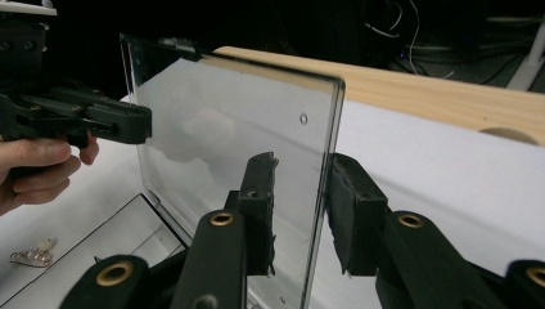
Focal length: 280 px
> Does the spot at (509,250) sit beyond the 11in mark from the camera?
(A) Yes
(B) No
B
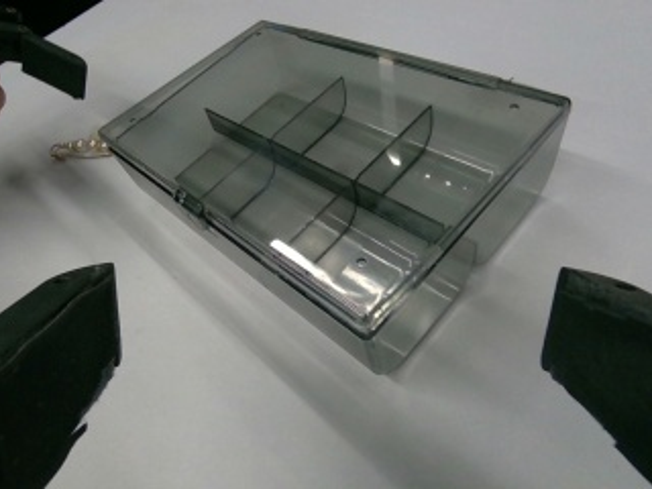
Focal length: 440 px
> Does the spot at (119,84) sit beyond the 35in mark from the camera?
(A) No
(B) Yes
A
